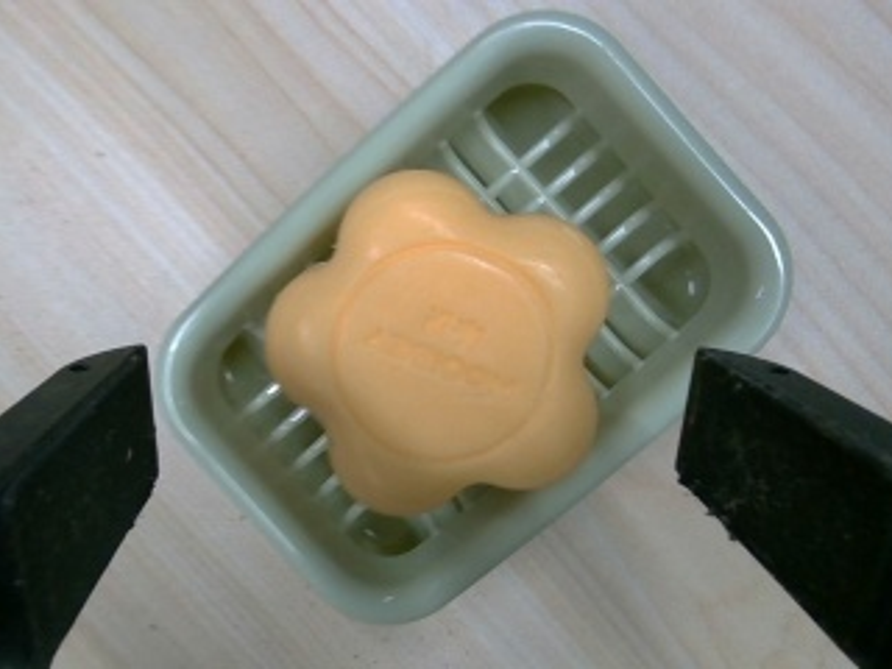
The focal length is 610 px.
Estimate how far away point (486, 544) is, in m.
0.125
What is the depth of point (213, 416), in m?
0.133
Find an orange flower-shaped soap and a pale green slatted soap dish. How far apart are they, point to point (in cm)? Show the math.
Orange flower-shaped soap: pixel (441, 341), depth ≈ 10.4 cm
Pale green slatted soap dish: pixel (737, 238), depth ≈ 12.3 cm
Offset across the image ≈ 6.7 cm
Depth offset = 12.3 − 10.4 = 1.9 cm
Total distance = √(offset across the image² + depth offset²) = √(6.7² + 1.9²) = 7.0 cm
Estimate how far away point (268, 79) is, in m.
0.154
